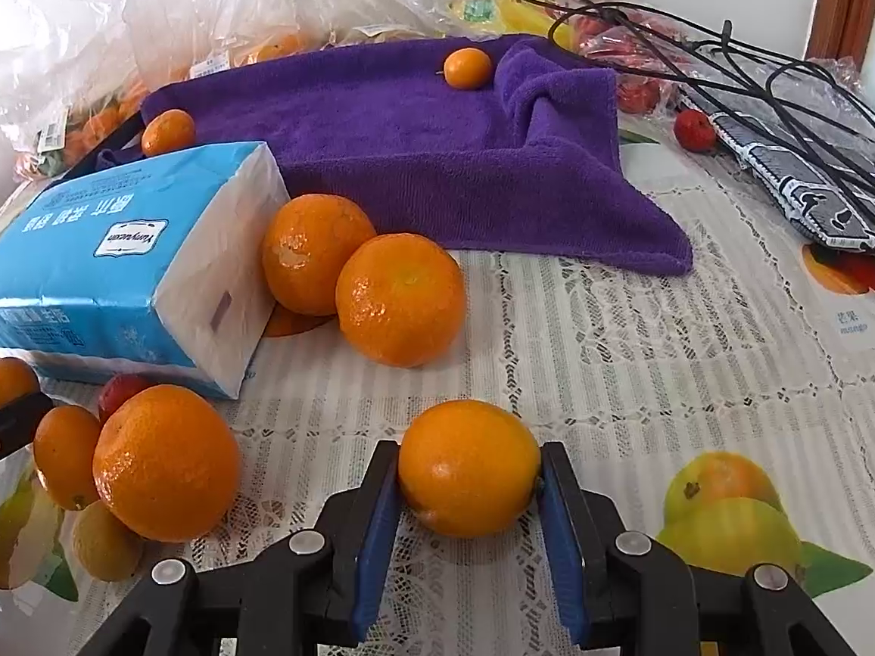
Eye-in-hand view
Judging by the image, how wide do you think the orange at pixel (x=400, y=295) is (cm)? 4.0 cm.
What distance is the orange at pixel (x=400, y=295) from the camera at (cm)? 13.3 cm.
